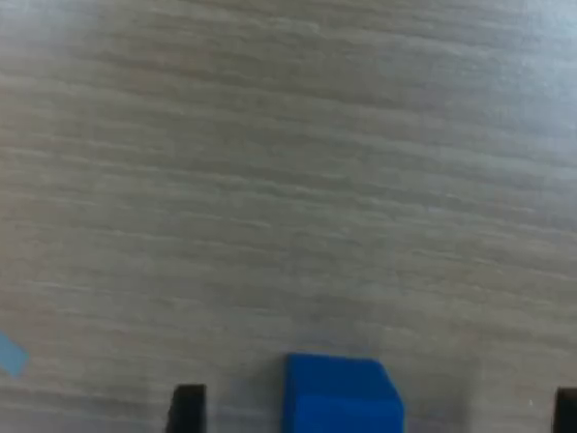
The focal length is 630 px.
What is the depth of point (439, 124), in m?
0.164
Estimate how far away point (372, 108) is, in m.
0.163
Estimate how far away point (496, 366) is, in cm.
17.2
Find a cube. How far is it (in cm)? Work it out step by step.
Pixel: (334, 394)
Endpoints: (284, 393), (398, 393)
Span in the image = 398 - 284 = 114 px
Actual span ≈ 2.8 cm
Distance from the camera = focal length × actual span / span in the image = 630 × 2.8 / 114 = 15.5 cm
